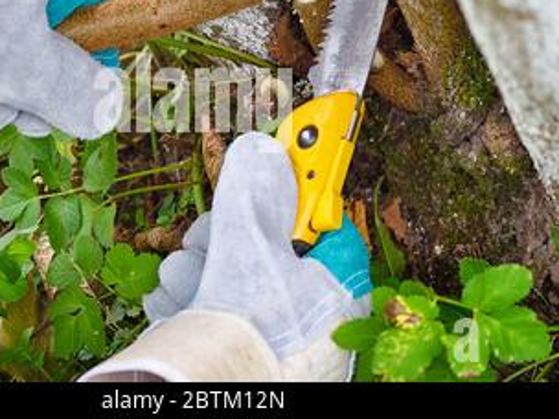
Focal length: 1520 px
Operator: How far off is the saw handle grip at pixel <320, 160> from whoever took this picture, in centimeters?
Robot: The saw handle grip at pixel <320, 160> is at a depth of 85.3 centimeters.
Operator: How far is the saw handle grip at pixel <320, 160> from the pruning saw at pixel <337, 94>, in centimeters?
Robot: Straight-line distance, the saw handle grip at pixel <320, 160> to the pruning saw at pixel <337, 94>: 4.1 centimeters.
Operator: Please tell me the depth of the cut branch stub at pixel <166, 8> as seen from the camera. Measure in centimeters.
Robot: The cut branch stub at pixel <166, 8> has a depth from the camera of 85.5 centimeters.
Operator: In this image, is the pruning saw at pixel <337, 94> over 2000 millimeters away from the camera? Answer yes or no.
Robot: No.
